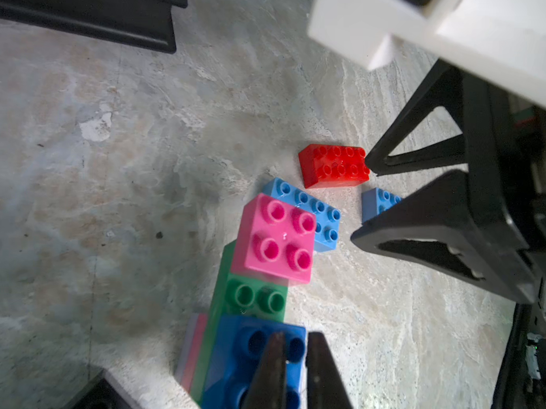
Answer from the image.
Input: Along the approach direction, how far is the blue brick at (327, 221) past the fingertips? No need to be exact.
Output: In the pointing direction, the distance still to close between the jaws and the blue brick at (327, 221) is 11 cm.
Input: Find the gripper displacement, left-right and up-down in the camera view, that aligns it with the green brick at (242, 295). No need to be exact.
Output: In the plane at right angles to the fingers, the tool must move to align with the green brick at (242, 295) by 2 cm left and 0 cm up.
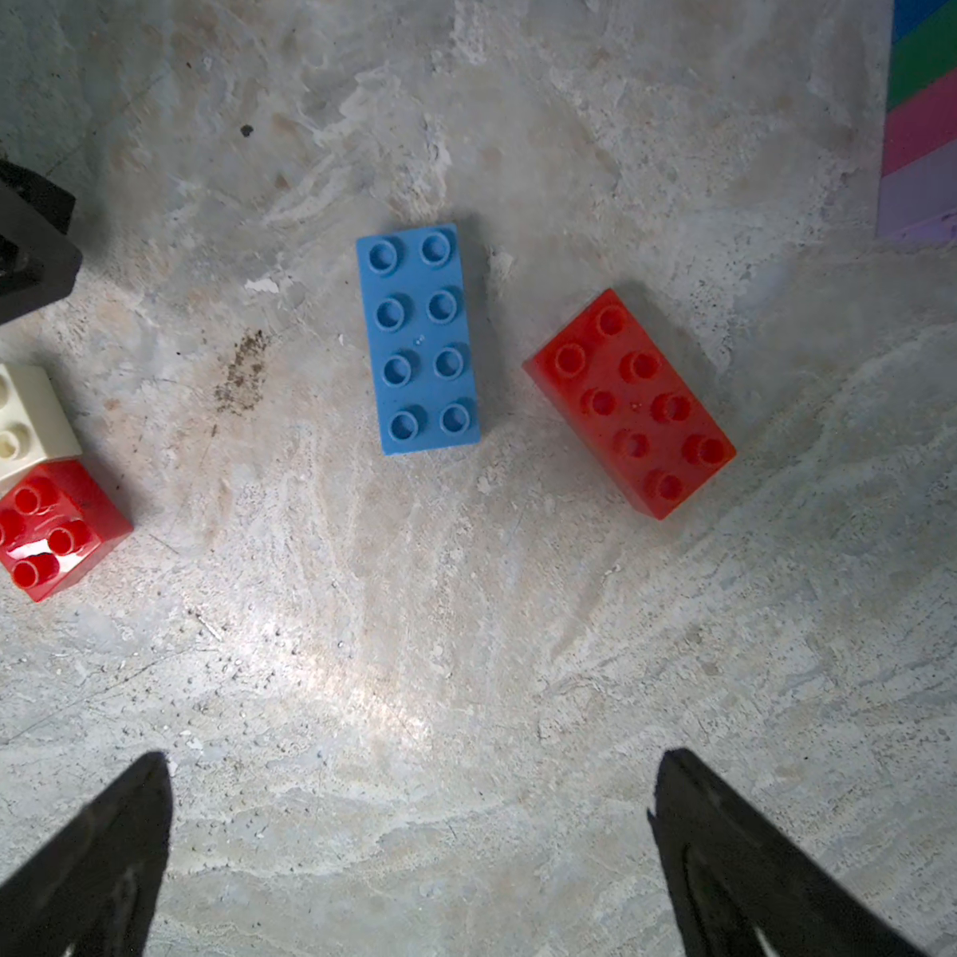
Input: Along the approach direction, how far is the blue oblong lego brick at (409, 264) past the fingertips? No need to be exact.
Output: In the pointing direction, the distance still to close between the jaws and the blue oblong lego brick at (409, 264) is 11 cm.
